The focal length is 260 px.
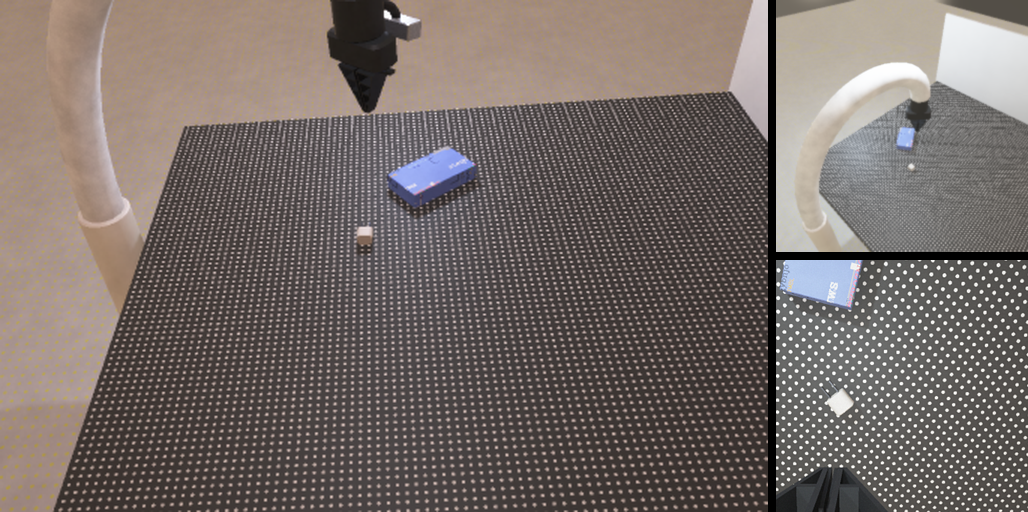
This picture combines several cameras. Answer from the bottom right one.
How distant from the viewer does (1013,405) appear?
0.37m

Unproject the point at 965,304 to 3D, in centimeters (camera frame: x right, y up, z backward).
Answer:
(7.4, 9.9, -33.5)

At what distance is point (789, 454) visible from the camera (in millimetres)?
330

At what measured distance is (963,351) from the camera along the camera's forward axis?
1.132 ft

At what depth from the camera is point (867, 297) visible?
31.3 cm

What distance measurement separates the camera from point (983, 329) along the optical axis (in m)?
0.34

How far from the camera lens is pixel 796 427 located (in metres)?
0.33

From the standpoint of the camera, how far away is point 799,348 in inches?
12.17

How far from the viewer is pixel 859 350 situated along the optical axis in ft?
1.06

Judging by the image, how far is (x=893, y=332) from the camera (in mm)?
326
